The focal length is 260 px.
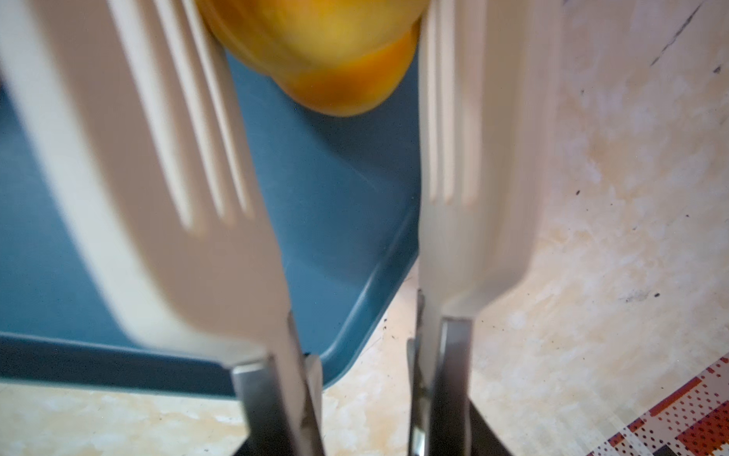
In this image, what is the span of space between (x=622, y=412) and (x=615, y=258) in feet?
0.763

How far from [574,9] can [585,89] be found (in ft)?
0.100

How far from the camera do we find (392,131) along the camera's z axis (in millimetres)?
97

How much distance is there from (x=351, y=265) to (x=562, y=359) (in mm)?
199

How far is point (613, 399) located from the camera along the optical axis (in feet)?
0.849

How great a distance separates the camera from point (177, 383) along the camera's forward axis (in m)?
0.122

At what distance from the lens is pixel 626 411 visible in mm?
279

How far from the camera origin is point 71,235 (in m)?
0.092

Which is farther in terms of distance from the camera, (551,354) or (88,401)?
(551,354)

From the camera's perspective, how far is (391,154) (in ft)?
0.330

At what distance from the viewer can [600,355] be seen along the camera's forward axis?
21.5cm

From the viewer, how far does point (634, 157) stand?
13.2 centimetres

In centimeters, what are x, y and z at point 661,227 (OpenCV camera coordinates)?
(18.5, -0.1, 16.0)

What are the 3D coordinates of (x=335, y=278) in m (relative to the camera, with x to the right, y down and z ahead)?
(-0.013, 0.022, 0.121)

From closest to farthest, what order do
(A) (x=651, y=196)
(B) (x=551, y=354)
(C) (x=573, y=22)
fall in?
(C) (x=573, y=22) < (A) (x=651, y=196) < (B) (x=551, y=354)

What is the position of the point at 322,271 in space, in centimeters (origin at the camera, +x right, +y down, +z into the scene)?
(-1.9, 1.8, 11.8)

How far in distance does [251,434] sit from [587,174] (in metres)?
0.171

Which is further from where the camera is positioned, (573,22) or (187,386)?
(187,386)

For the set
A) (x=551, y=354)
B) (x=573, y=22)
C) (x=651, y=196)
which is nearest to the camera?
(x=573, y=22)

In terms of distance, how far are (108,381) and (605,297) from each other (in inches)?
11.16

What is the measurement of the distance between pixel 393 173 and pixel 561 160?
8.6 cm

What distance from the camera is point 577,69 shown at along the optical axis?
0.106 metres
